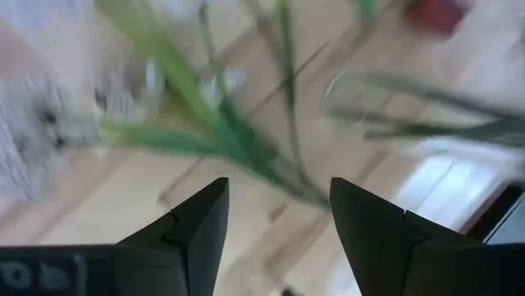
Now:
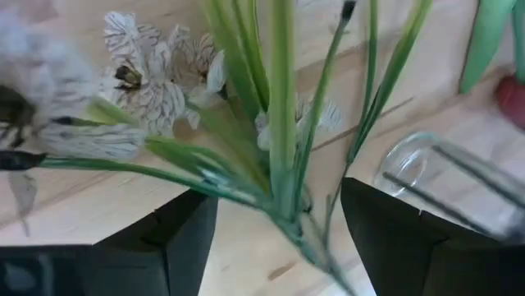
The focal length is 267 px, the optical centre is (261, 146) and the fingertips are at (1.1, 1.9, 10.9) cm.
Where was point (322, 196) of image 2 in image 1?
[285, 141]
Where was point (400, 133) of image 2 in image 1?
[328, 77]
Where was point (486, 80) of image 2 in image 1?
[388, 11]
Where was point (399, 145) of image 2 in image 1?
[331, 86]
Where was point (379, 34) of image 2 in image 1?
[264, 13]
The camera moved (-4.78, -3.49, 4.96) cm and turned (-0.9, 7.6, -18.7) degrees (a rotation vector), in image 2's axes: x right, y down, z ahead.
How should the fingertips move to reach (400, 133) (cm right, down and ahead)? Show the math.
Match in image 1: (328, 77)
Lens distortion: small
With the camera's turn undone = (328, 77) rotated by (0.9, -7.6, 18.7) degrees = (311, 94)
Shift in x = 311 - 400 = -89 px
Pixels from centre = 311 - 261 = 50 px
Depth = (focal length × move right - pixels from centre × move ahead) / shift = (267 × (-4.78) - 50 × 4.96) / (-89) = (-1276.26 - 248) / (-89) = -1524.26 / (-89) = 17.1 cm
Right of the camera = (x - centre x) × depth / focal length = (400 - 261) × 17.1 / 267 = 8.9 cm
Down from the camera = (y - centre y) × depth / focal length = (133 - 146) × 17.1 / 267 = -0.8 cm
From the fingertips = (right, down, depth) - fingertips = (8.9, -0.8, 17.1) - (1.1, 1.9, 10.9) = (7.8, -2.7, 6.2) cm
Is that point where the fingertips would close? no
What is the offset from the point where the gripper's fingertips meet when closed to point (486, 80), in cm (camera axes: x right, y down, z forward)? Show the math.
Match in image 1: (388, 11)
Lens distortion: small
With the camera's turn undone = (388, 11) rotated by (0.9, -7.6, 18.7) degrees = (383, 54)
Shift in x = 383 - 486 = -103 px
Pixels from centre = 383 - 261 = 122 px
Depth = (focal length × move right - pixels from centre × move ahead) / shift = (267 × (-4.78) - 122 × 4.96) / (-103) = (-1276.26 - 605.12) / (-103) = -1881.38 / (-103) = 18.3 cm
Right of the camera ≈ 15.7 cm
Down from the camera ≈ -4.5 cm
From the fingertips = (right, down, depth) - fingertips = (15.7, -4.5, 18.3) - (1.1, 1.9, 10.9) = (14.6, -6.4, 7.4) cm
Is that point where the fingertips would close? no
